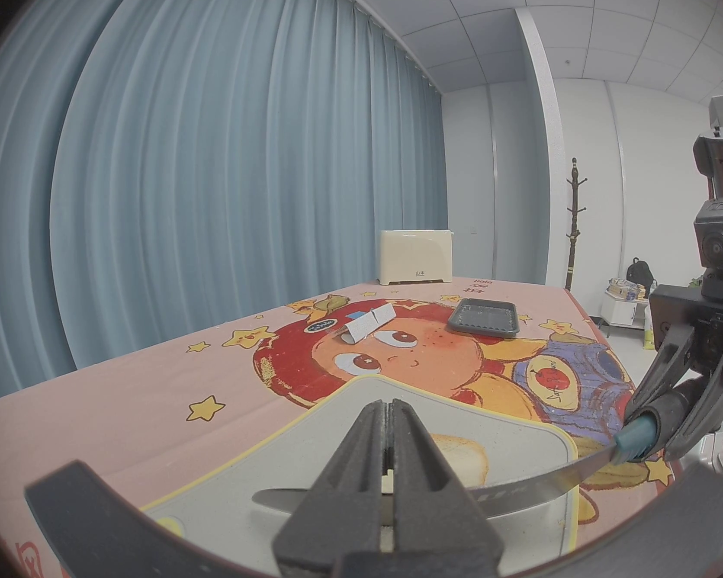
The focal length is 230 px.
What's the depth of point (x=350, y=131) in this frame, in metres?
1.265 m
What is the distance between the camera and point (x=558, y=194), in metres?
1.118 m
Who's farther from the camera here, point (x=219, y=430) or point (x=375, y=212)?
point (x=375, y=212)
